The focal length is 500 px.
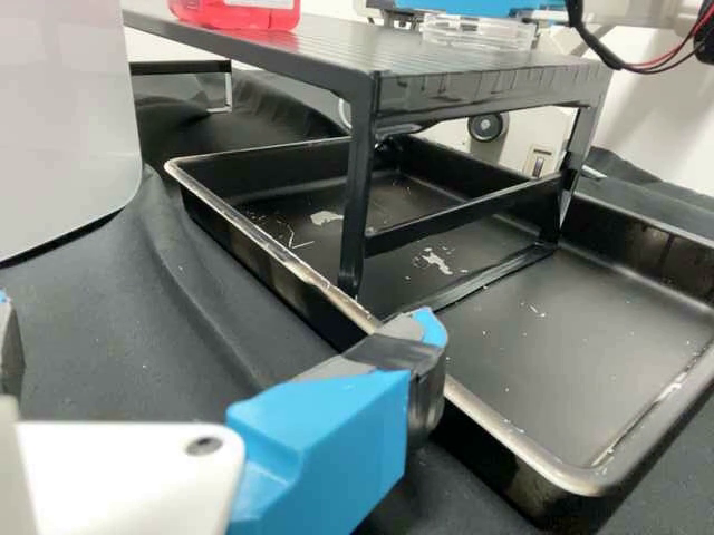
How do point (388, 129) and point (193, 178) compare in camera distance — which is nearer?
point (388, 129)

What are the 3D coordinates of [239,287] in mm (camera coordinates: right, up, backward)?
(-77, -12, -333)

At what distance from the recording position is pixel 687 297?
0.371 metres

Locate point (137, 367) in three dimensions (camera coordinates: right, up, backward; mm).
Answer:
(-112, -51, -261)

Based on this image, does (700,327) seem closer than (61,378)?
No

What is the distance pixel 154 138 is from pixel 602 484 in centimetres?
53.9

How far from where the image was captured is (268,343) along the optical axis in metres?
0.284

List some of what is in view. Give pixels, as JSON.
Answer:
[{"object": "dish", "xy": [479, 27]}]

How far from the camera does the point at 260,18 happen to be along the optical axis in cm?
33.0

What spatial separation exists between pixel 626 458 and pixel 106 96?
376 mm

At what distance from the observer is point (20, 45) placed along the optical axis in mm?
297

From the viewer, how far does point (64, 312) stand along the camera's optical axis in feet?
0.967

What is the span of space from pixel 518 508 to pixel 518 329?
0.451 ft

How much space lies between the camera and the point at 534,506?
19.2cm

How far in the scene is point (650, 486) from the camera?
0.744ft

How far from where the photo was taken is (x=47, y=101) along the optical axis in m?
0.321

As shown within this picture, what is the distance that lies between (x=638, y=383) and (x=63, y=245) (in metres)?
0.383

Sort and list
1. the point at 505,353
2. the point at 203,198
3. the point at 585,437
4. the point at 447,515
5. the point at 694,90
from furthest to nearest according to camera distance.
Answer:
the point at 694,90 → the point at 203,198 → the point at 505,353 → the point at 585,437 → the point at 447,515
